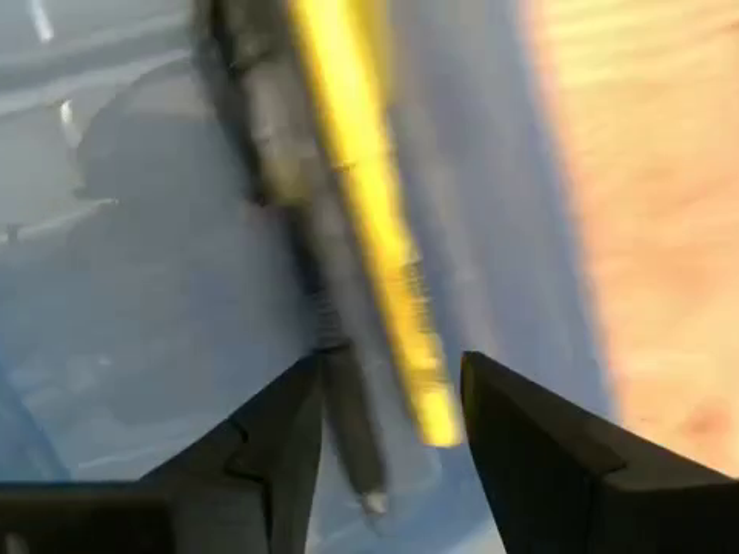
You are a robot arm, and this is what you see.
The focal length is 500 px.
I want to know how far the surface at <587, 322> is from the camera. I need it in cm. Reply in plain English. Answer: I'd estimate 14.4 centimetres.
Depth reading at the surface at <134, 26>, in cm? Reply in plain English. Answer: About 8.8 centimetres from the camera.
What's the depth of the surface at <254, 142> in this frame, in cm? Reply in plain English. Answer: Estimated at 9.7 centimetres.
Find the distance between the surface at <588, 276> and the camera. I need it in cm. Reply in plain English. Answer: Maybe 14.1 centimetres.
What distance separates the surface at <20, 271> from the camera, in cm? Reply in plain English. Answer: I'd say 8.8 centimetres.
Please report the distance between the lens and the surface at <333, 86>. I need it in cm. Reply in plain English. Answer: Roughly 9.2 centimetres.
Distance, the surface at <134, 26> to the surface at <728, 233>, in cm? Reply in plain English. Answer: That's roughly 17.2 centimetres.
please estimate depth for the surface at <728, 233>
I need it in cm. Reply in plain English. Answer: About 15.9 centimetres.
